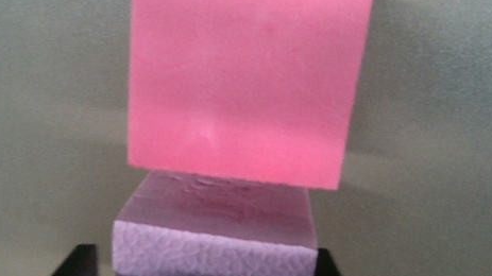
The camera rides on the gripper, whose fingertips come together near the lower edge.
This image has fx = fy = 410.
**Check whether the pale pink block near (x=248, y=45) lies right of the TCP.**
yes

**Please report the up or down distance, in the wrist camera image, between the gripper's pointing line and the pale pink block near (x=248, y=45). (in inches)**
up by 3.4 inches

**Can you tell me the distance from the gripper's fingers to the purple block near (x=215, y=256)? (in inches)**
2.0 inches

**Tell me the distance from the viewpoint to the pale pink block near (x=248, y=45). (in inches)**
4.2 inches

